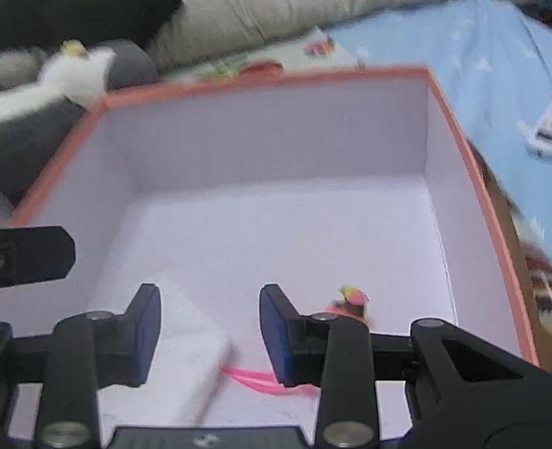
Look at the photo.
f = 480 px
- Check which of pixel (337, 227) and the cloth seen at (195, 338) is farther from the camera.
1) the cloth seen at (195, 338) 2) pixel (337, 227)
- 2
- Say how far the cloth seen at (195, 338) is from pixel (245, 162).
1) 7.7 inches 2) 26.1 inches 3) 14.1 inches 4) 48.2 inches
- 1
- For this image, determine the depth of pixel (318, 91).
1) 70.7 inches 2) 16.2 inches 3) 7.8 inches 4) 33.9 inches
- 2
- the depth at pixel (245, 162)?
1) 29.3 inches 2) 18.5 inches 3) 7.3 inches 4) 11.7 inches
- 2
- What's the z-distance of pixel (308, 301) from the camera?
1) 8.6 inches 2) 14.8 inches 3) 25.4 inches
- 2
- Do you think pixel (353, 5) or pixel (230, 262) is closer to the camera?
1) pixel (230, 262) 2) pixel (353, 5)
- 1
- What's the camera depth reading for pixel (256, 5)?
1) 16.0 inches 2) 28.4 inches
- 2
